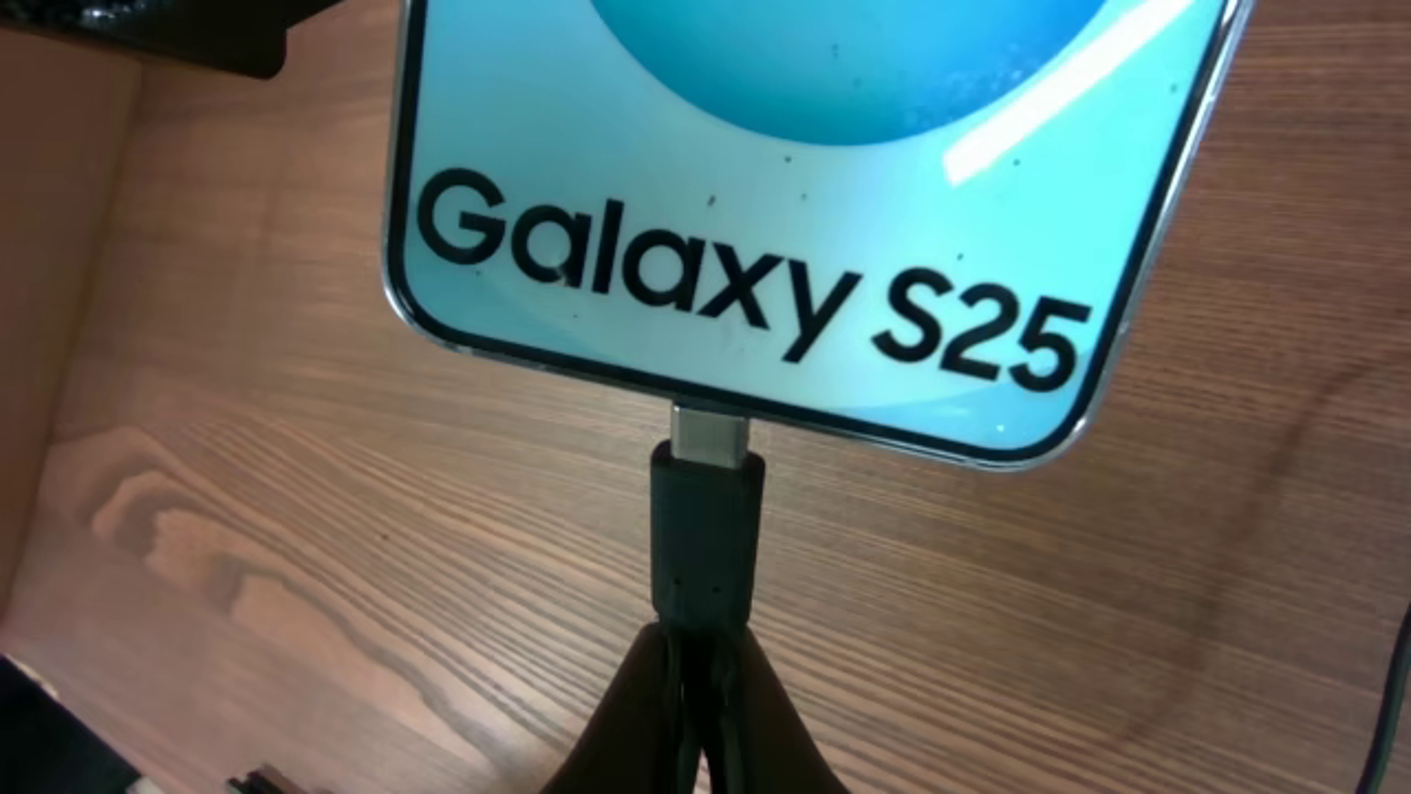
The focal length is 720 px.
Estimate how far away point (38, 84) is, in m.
0.613
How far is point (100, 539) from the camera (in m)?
0.601
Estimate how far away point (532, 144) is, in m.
0.074
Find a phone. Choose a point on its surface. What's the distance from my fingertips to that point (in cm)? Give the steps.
Where the fingertips would meet: pixel (697, 657), depth ≈ 9.5 cm
Phone: pixel (785, 210), depth ≈ 7.1 cm
Ahead = object depth - fingertip depth = 7.1 - 9.5 = -2.4 cm
Right of the fingertips ≈ 0.9 cm
Down from the fingertips ≈ -5.3 cm
Distance = √(ahead² + right² + down²) = √((-2.4)² + 0.9² + (-5.3)²) = 5.9 cm
